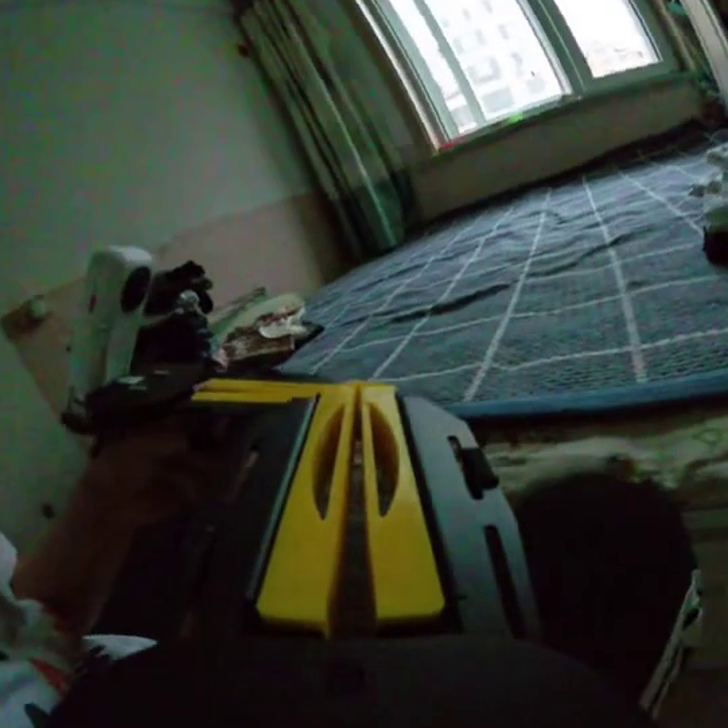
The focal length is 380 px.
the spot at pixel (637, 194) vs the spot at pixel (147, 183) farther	the spot at pixel (147, 183)
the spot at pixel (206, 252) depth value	7.1 feet
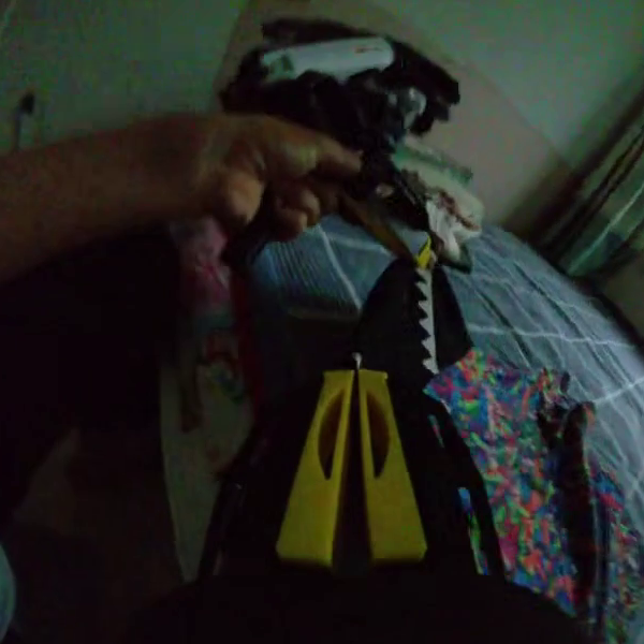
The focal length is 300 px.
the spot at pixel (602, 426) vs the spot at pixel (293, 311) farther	the spot at pixel (602, 426)
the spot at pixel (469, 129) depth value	4.7 feet
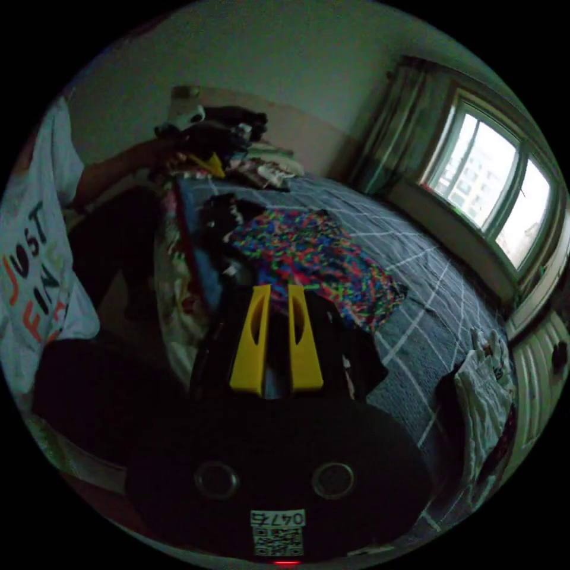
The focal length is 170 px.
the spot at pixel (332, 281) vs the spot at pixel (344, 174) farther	the spot at pixel (344, 174)
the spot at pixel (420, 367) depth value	1.1 feet
